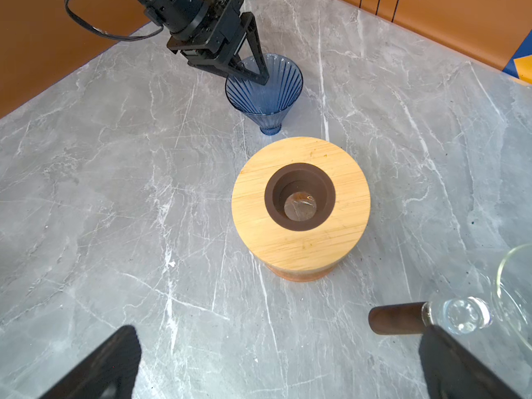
If this photo were rotated a quarter turn clockwise, would the blue dripper end up above or below the brown handle? Above.
Told to pick the object farther left in the photo, which should the robot choose: the brown handle or the blue dripper? The blue dripper.
Would the lens need a longer focus distance for the blue dripper than for the brown handle? Yes.
If the picture were mirrored top-to-bottom, would the blue dripper then sit nearer the bottom edge than the brown handle? Yes.
